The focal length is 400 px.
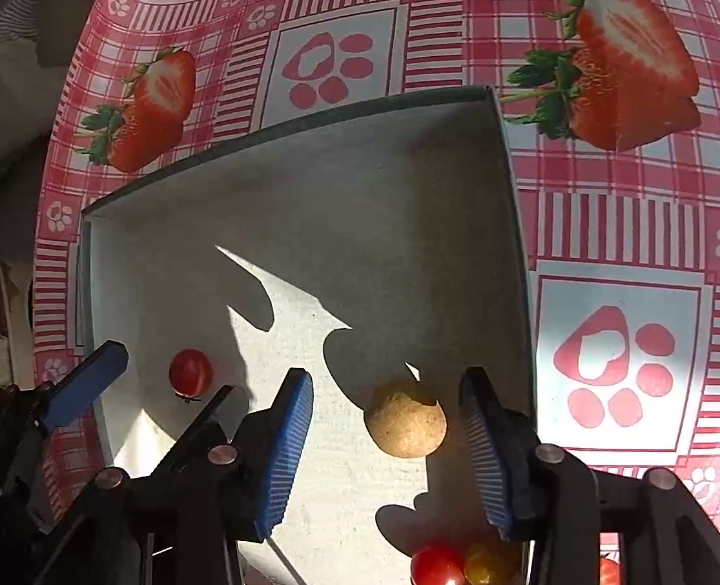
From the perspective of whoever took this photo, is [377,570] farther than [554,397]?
Yes

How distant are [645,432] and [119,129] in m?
0.320

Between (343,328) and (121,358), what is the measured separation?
121mm

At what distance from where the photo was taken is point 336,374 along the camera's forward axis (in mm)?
156

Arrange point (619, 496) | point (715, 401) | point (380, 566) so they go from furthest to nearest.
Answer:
point (380, 566) → point (715, 401) → point (619, 496)

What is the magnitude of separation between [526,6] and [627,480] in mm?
179

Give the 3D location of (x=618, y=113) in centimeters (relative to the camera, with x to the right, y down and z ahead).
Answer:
(9.7, -6.7, 11.6)

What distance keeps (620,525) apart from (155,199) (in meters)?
0.216

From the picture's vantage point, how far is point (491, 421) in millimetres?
91

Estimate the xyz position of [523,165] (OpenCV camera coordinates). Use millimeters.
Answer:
(60, -47, 133)

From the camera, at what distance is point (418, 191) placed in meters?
0.144

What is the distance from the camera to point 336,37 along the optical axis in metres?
0.165

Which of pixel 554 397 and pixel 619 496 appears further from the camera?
pixel 554 397

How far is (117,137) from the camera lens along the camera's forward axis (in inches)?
8.21

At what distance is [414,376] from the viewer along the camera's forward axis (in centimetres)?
14.4

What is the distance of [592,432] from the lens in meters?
0.121

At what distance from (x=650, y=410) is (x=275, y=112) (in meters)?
0.208

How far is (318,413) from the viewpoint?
15.9cm

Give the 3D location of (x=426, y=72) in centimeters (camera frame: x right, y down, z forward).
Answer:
(2.7, -9.2, 14.8)

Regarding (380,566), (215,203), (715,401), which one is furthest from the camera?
(215,203)

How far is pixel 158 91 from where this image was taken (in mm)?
209

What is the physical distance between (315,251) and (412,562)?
132 mm

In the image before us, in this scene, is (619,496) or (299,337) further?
(299,337)
